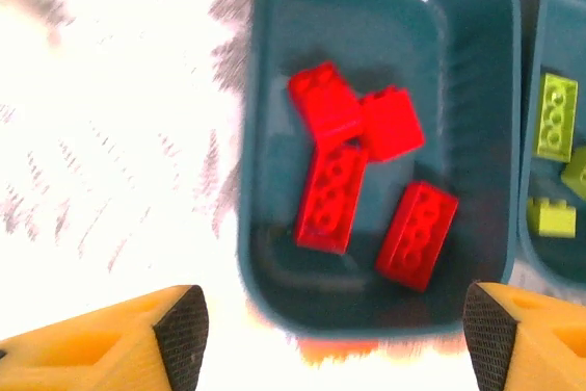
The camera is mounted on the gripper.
Does hugging the right side of the frame give less or more clearance from the light green lego at 558,96 than hugging the left side?
1) more
2) less
2
If the photo were rotated 180 degrees, which side would the light green lego at 558,96 end up on, right or left?
1) left
2) right
1
